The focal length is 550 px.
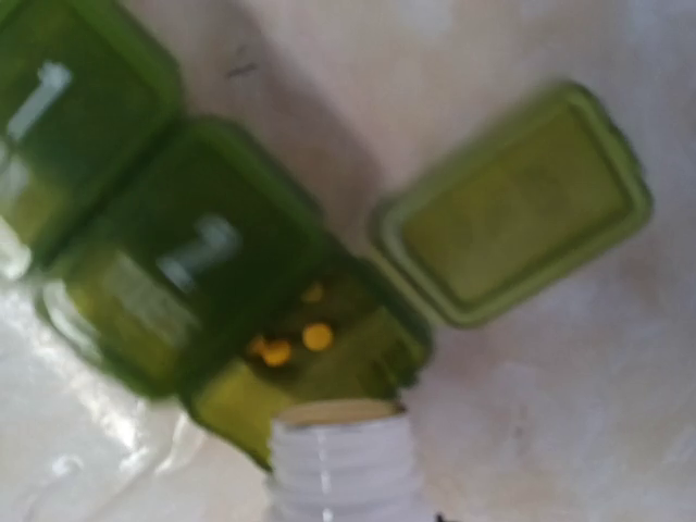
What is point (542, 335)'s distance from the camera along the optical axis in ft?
0.422

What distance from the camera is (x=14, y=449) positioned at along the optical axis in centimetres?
10.9

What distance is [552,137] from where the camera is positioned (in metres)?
0.075

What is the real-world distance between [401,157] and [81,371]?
78 mm

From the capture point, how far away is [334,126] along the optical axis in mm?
102

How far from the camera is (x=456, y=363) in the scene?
0.126m

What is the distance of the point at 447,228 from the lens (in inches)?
3.40

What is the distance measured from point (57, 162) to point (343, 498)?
2.45 inches

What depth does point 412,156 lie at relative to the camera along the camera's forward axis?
0.351 ft

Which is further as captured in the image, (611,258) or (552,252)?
(611,258)

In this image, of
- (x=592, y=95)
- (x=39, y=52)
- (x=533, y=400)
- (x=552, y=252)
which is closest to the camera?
(x=39, y=52)

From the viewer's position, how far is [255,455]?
0.096m

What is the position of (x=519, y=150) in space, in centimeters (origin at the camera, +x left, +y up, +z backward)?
(-2.5, 1.6, -7.7)

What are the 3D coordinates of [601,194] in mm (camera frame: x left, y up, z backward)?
(-41, 11, -82)

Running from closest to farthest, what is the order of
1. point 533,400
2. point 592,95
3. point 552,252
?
point 552,252
point 592,95
point 533,400

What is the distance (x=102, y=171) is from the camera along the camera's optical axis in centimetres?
7.3

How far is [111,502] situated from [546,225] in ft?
0.369

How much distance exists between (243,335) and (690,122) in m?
0.114

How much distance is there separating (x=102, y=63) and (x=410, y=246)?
53mm

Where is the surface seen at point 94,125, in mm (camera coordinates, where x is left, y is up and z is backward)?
(34, 18, -70)

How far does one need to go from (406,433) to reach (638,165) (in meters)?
0.085

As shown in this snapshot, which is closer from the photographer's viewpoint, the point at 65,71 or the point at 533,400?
the point at 65,71
